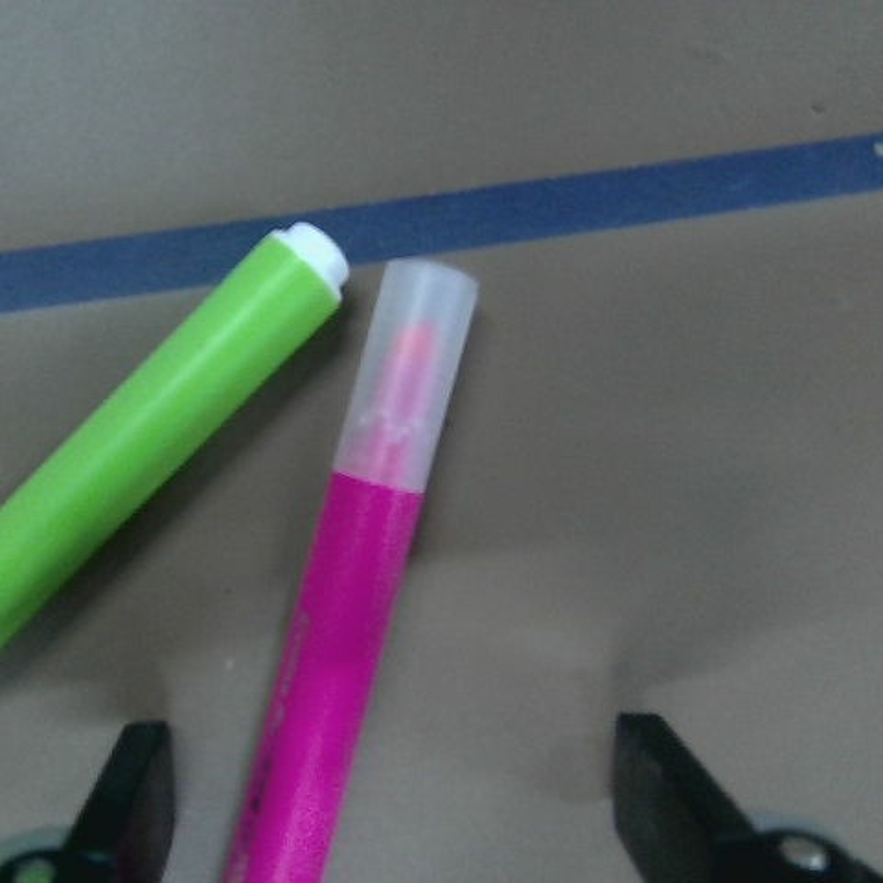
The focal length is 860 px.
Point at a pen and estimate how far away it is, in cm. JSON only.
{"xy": [390, 431], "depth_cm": 13.7}
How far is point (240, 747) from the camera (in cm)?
14.6
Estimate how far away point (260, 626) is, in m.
0.146
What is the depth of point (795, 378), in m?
0.150
